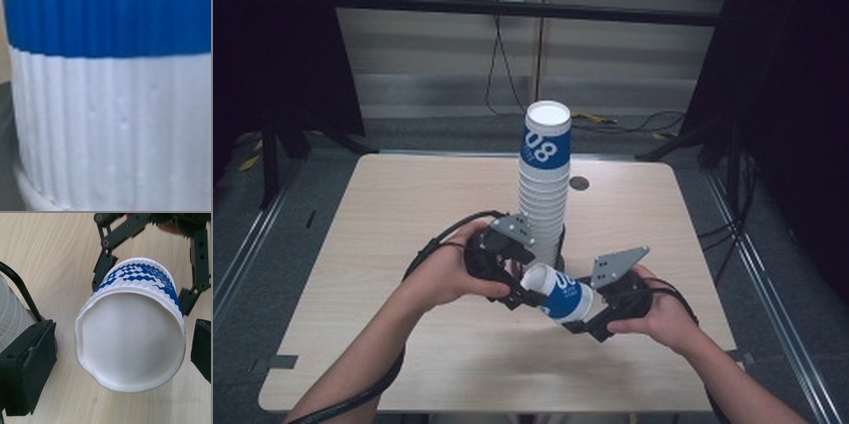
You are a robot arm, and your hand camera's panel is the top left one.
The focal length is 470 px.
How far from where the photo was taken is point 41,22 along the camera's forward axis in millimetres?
64

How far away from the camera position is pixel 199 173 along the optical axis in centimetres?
6.0

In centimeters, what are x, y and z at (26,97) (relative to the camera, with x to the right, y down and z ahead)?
(-1.1, -0.1, 7.2)

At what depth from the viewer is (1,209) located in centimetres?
8.1

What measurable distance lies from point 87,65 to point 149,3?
1.2 cm

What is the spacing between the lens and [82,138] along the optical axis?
6.5 cm

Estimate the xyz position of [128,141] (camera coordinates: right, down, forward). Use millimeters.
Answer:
(3, 5, 61)

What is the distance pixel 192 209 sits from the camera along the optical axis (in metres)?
0.061

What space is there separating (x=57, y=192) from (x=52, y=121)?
0.011 metres

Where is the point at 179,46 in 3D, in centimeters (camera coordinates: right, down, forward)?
(0.9, -0.7, 5.6)

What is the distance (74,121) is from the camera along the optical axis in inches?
2.57

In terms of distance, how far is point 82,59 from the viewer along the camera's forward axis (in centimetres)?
6.2

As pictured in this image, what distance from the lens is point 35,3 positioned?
64 mm

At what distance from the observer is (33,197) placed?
76 mm

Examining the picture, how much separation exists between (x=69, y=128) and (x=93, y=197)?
0.033ft
